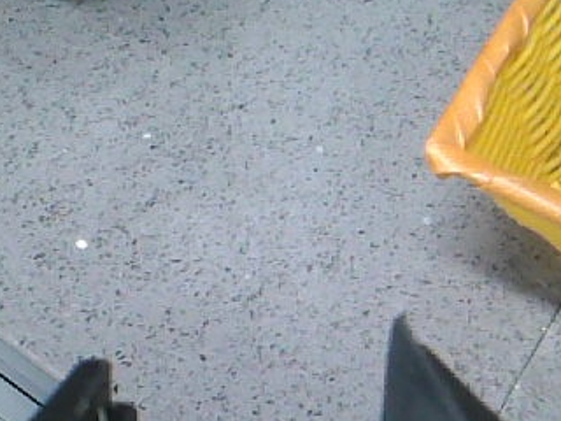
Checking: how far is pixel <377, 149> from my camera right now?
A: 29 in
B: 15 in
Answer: B
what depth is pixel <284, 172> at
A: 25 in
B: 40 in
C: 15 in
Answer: C
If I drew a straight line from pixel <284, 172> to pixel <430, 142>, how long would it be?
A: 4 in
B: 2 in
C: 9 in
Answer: A
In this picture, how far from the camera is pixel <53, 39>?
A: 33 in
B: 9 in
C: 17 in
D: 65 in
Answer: C
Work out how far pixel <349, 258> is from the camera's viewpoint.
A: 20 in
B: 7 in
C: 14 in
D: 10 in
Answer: C
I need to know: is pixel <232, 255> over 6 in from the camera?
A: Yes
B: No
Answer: A
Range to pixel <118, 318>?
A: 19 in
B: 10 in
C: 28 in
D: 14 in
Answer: D
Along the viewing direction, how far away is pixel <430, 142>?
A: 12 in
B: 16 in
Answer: A
